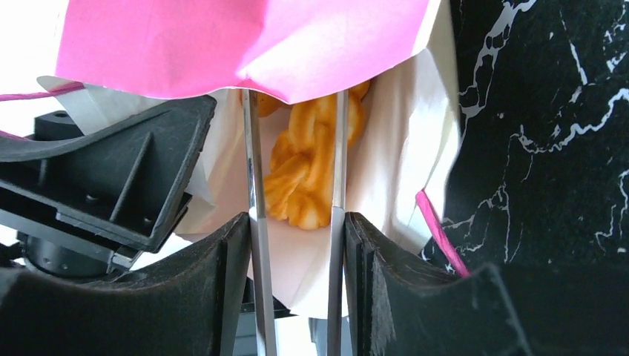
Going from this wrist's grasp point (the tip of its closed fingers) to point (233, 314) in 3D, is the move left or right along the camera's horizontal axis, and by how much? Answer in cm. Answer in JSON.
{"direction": "left", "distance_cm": 2.0}

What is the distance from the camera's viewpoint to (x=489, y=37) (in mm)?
162

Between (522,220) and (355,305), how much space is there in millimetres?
93

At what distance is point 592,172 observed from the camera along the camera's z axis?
115mm

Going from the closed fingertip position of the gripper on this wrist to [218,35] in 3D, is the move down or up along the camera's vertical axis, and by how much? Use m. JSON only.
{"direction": "up", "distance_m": 0.070}

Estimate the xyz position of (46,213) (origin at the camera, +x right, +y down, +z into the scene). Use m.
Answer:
(-0.140, 0.017, 0.165)

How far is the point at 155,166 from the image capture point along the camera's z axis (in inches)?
6.40

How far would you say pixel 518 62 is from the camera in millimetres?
145

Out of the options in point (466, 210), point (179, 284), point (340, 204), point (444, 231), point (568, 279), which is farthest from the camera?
point (444, 231)

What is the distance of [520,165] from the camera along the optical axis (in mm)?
147

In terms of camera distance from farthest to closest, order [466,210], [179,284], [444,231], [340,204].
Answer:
1. [444,231]
2. [466,210]
3. [340,204]
4. [179,284]

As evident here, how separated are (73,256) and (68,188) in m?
0.04

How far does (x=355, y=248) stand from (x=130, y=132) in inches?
4.91

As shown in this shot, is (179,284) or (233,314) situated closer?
(179,284)

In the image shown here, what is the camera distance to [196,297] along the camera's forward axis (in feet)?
0.24

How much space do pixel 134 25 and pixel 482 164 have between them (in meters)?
0.17

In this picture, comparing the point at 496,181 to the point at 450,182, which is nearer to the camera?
the point at 496,181

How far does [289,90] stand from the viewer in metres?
0.12

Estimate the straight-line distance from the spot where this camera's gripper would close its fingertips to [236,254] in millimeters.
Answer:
42

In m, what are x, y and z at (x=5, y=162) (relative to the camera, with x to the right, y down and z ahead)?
(-0.143, -0.009, 0.147)

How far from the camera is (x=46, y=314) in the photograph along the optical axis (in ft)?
0.12

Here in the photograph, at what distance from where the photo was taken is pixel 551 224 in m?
0.13

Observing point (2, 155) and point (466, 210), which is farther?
point (466, 210)

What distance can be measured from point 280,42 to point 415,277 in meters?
0.09

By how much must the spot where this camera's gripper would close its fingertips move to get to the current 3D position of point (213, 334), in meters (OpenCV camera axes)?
(-0.019, 0.024, -0.063)

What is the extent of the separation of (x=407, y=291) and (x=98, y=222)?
0.16 m

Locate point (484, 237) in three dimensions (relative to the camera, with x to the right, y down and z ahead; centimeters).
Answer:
(9.2, 3.1, 17.4)
